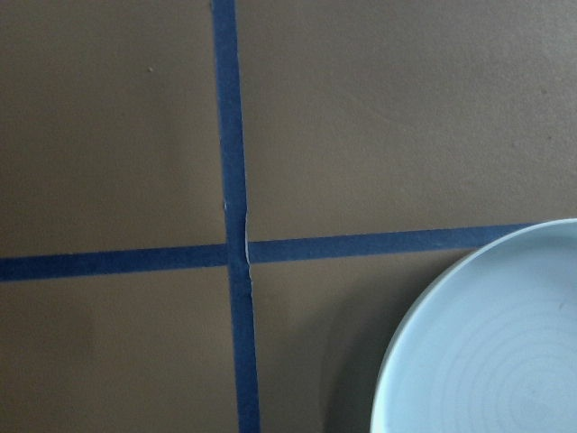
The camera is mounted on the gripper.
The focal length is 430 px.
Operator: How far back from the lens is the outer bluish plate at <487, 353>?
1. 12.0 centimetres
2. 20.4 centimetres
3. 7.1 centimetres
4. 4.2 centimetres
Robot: 2
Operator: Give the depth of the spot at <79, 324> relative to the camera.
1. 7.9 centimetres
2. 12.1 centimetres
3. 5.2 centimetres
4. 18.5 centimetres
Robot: 4
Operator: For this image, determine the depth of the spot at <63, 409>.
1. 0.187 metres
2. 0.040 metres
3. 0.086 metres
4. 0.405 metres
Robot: 1
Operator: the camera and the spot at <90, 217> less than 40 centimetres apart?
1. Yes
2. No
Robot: 1
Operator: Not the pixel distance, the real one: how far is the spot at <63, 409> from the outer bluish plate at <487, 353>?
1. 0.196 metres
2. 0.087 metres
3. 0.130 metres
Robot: 1
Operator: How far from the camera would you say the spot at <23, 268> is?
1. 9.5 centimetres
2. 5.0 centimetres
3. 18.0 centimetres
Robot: 3
